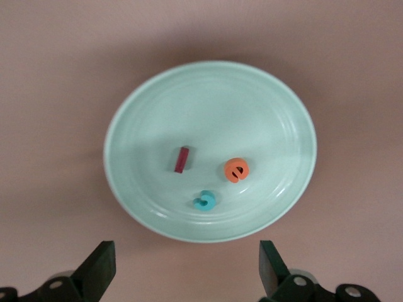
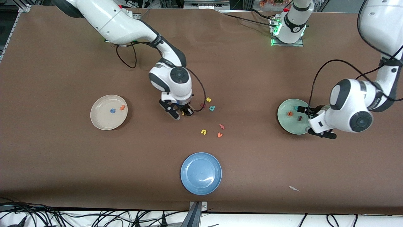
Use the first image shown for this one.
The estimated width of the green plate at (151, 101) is nineteen centimetres.
